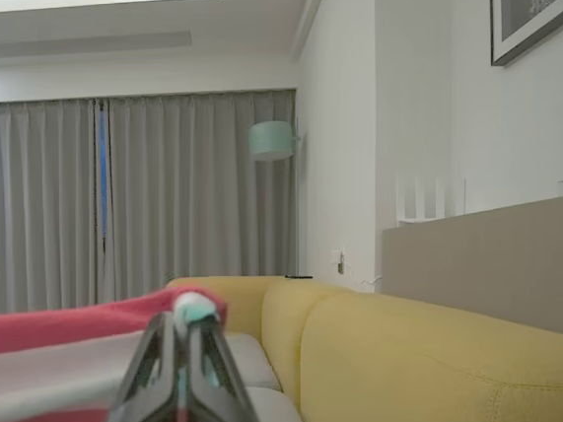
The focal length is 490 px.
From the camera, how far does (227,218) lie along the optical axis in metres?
3.702

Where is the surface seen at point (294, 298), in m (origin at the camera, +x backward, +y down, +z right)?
(-1.904, 0.337, 0.050)

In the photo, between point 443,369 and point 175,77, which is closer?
point 443,369

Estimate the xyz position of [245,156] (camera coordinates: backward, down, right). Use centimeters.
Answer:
(-377.3, -40.5, -28.0)

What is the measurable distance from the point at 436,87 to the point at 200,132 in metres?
2.135

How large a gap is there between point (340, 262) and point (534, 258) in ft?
4.549

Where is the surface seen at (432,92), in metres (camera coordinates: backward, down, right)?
(-1.966, -0.413, 0.523)

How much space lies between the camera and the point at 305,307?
1720mm

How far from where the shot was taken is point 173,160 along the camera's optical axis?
3709 millimetres

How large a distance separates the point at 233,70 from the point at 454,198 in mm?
2332

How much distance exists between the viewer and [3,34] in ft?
10.444

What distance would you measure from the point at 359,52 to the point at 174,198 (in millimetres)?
1929

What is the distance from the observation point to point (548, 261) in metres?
0.966

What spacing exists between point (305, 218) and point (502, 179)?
5.806 ft

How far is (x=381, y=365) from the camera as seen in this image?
85.7 cm

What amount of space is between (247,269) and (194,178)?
0.796 meters

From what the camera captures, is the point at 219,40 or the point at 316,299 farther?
the point at 219,40

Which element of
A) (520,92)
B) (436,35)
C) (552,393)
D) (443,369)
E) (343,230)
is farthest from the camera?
(343,230)

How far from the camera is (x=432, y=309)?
104.3 centimetres

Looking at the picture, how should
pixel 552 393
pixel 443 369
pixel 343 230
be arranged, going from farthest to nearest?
pixel 343 230
pixel 443 369
pixel 552 393

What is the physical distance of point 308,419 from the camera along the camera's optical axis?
4.544 ft

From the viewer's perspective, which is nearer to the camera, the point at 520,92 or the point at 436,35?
the point at 520,92

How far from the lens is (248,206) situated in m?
3.733
